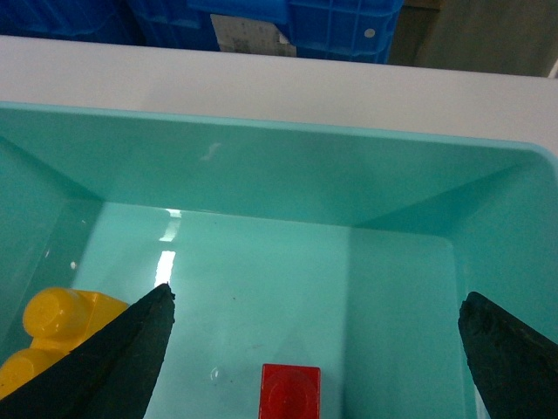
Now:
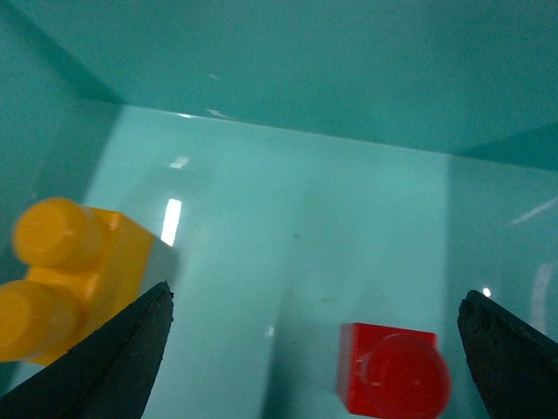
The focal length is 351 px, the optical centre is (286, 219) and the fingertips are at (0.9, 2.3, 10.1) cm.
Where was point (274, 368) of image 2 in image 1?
[218, 403]
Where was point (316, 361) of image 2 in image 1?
[249, 395]
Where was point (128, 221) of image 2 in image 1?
[105, 297]
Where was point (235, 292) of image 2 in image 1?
[189, 345]
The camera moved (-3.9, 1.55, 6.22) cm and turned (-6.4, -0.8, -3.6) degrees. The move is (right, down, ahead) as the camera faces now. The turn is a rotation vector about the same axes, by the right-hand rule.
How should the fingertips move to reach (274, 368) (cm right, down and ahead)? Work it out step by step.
In image 1: (218, 403)
Lens distortion: small
Without the rotation = (218, 403) rotated by (6.4, 0.8, 3.6) degrees = (217, 351)
Disparity in x = 217 - 274 = -57 px
Pixels from centre = 217 - 286 = -69 px
Depth = (focal length · move right - pixels from centre · move ahead) / disparity = (351 · (-3.9) - (-69) · 6.22) / (-57) = (-1368.9 - (-429.18)) / (-57) = -939.72 / (-57) = 16.5 cm
Right of the camera = (x - centre x) · depth / focal length = (274 - 286) · 16.5 / 351 = -0.6 cm
Down from the camera = (y - centre y) · depth / focal length = (368 - 219) · 16.5 / 351 = 7.0 cm
From the fingertips = (right, down, depth) - fingertips = (-0.6, 7.0, 16.5) - (0.9, 2.3, 10.1) = (-1.5, 4.7, 6.4) cm
Between the fingers? no
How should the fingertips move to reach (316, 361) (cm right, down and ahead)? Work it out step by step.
In image 1: (249, 395)
Lens distortion: small
Without the rotation = (249, 395) rotated by (6.4, 0.8, 3.6) degrees = (246, 346)
Disparity in x = 246 - 316 = -70 px
Pixels from centre = 246 - 286 = -40 px
Depth = (focal length · move right - pixels from centre · move ahead) / disparity = (351 · (-3.9) - (-40) · 6.22) / (-70) = (-1368.9 - (-248.8)) / (-70) = -1120.1 / (-70) = 16.0 cm
Right of the camera = (x - centre x) · depth / focal length = (316 - 286) · 16.0 / 351 = 1.4 cm
Down from the camera = (y - centre y) · depth / focal length = (361 - 219) · 16.0 / 351 = 6.5 cm
From the fingertips = (right, down, depth) - fingertips = (1.4, 6.5, 16.0) - (0.9, 2.3, 10.1) = (0.5, 4.2, 5.9) cm
Between the fingers? no
